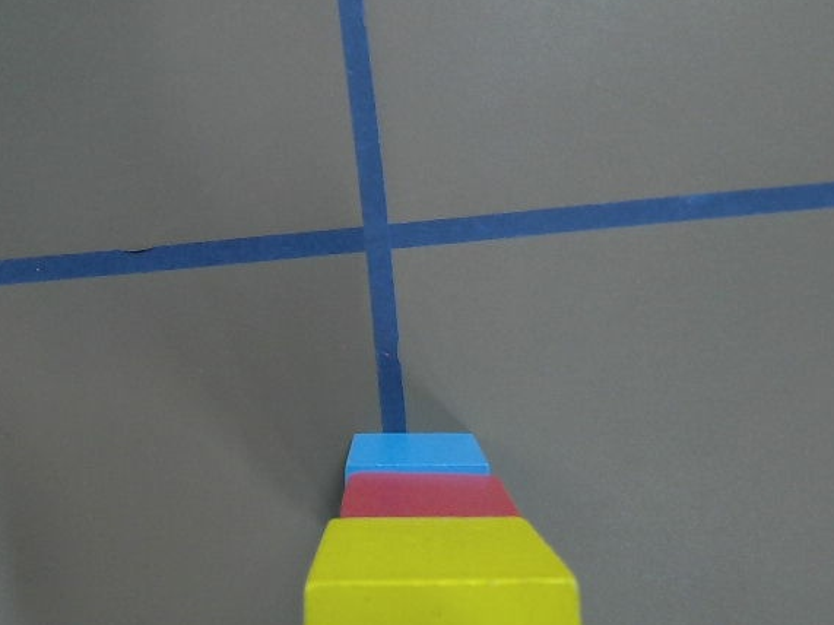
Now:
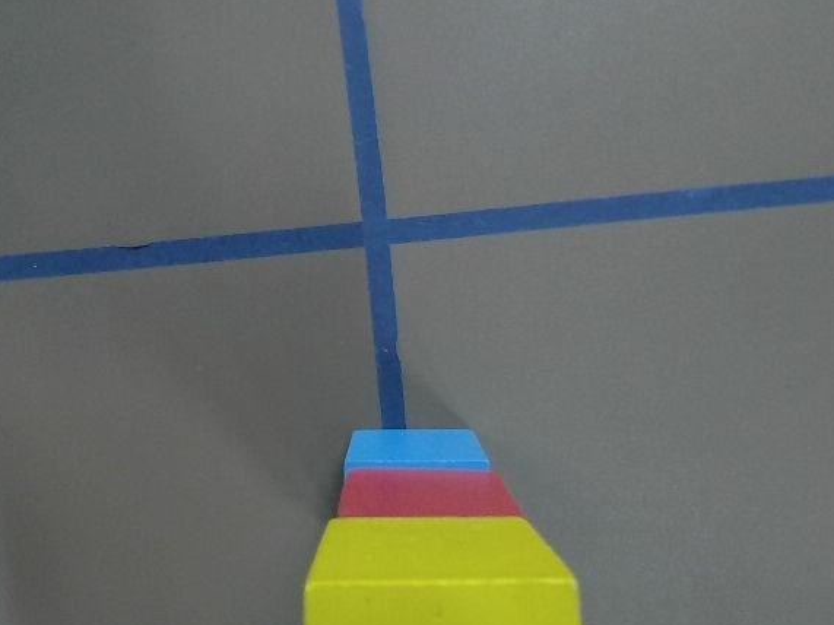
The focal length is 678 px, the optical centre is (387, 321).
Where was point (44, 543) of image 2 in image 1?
[46, 546]
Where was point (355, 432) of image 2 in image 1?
[356, 436]
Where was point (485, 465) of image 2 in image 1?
[485, 468]
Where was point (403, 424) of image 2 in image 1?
[404, 427]
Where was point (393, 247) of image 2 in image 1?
[394, 252]
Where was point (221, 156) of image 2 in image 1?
[223, 161]
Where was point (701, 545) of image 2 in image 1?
[699, 548]
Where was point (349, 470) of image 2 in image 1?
[350, 473]
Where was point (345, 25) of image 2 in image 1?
[347, 31]
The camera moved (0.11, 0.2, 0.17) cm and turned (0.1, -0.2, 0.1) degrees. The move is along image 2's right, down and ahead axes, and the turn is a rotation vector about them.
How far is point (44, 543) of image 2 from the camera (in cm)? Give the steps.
Same point in image 1: (46, 546)
Lens distortion: small
With the camera's turn undone = (46, 546) rotated by (-0.1, 0.2, -0.1) degrees = (49, 548)
Shift in x = 49 - 44 = 5 px, too small to triangulate
Depth ≈ 27.9 cm
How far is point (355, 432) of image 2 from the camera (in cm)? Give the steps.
Same point in image 1: (356, 436)
Lens distortion: small
With the camera's turn undone = (356, 436) rotated by (-0.1, 0.2, -0.1) degrees = (359, 437)
Shift in y = 437 - 432 = 5 px, too small to triangulate
Depth ≈ 26.7 cm
